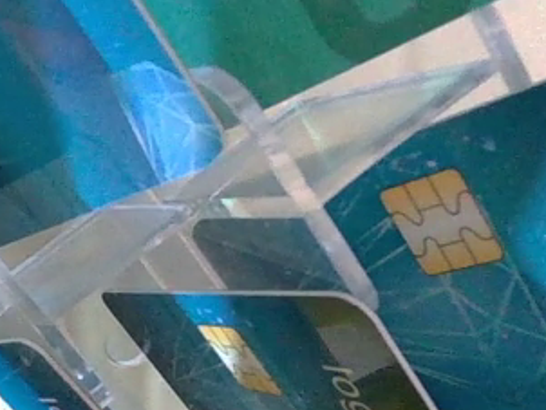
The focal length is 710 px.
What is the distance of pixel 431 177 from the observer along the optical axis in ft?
0.245

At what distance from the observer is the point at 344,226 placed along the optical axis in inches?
3.23

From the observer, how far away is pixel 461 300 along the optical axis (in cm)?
8.2

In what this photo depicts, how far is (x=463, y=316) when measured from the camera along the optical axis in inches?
3.29

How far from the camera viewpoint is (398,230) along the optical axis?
80 millimetres

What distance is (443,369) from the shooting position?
8.9 centimetres

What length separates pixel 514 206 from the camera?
0.073m

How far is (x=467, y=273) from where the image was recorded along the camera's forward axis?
8.0 centimetres

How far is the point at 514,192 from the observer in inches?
2.85
